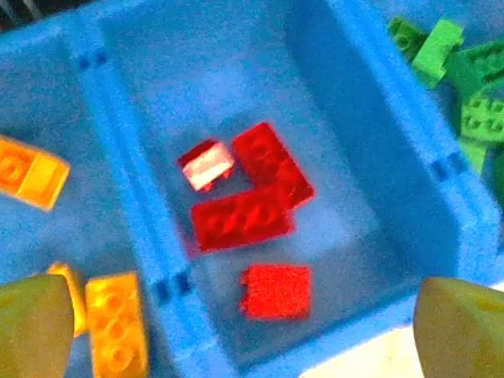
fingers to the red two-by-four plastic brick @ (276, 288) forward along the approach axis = 6.7 inches
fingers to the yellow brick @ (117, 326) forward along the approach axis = 6.2 inches
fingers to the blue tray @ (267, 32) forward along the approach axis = 12.4 inches
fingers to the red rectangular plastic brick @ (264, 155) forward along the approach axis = 9.5 inches
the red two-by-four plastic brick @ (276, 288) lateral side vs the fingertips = Right
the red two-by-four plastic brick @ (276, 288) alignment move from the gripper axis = 0.9 inches right / 6.7 inches down
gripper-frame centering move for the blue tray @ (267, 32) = 0.7 inches right / 2.0 inches down
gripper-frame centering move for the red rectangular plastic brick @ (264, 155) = 0.6 inches right / 4.6 inches down
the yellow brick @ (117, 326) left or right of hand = Left
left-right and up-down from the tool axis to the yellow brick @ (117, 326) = 3.0 inches left / 7.5 inches down
